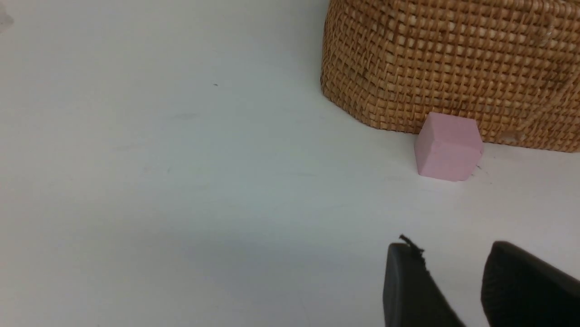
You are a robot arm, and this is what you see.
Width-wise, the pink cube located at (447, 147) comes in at 5.1 centimeters.
